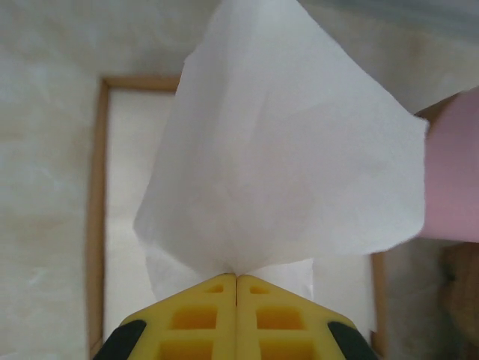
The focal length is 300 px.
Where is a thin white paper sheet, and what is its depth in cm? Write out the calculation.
Pixel: (284, 150)
Opposite edges: (265, 265), (335, 42)
Apparent size = √((335 - 265)² + (265 - 42)²) = 234 px
Real size ≈ 9.0 cm
Distance from the camera = focal length × real size / apparent size = 300 × 9.0 / 234 = 11.5 cm
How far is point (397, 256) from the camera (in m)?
0.28
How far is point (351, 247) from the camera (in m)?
0.11
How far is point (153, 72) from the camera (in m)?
0.27
